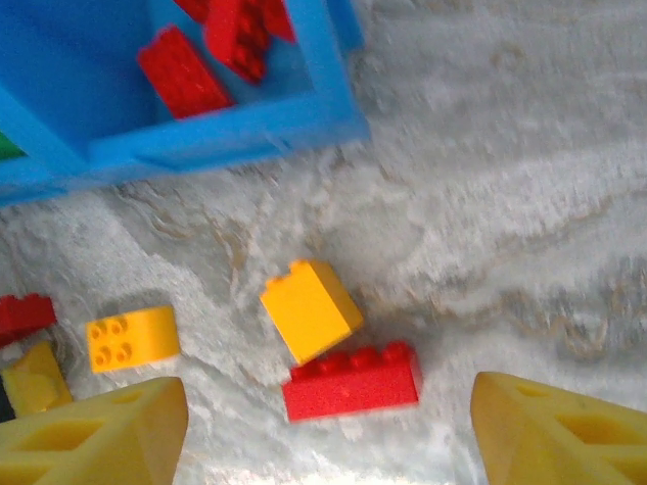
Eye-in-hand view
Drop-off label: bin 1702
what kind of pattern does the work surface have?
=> It's a grey, marble-like surface with brownish veins.
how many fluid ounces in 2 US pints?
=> 32 fluid ounces
Depth of pixel (282, 420) from the viewer? Answer in a sentence.
=> Seen from the camera, pixel (282, 420) lies at a depth of 0.226 m.
which is nearer, pixel (409, 28) or the blue bin at (231, 131)
Answer in a sentence.
=> Of pixel (409, 28) and the blue bin at (231, 131), the one in front from the camera's view is the blue bin at (231, 131).
How far does the camera sit from the studded yellow brick at (131, 338)? Answer in a sentence.
=> The camera sees the studded yellow brick at (131, 338) at a depth of 0.236 m.
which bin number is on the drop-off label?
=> The drop-off label says bin 1702.
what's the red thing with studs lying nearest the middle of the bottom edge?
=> It's a red toy building brick.
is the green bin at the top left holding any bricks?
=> The bin is blue, not green, and yes, it has bricks in it.
What distance separates the marble table at (508, 202) from the camera? Answer in a sentence.
=> In camera coordinates, the marble table at (508, 202) has a depth of 0.195 m.
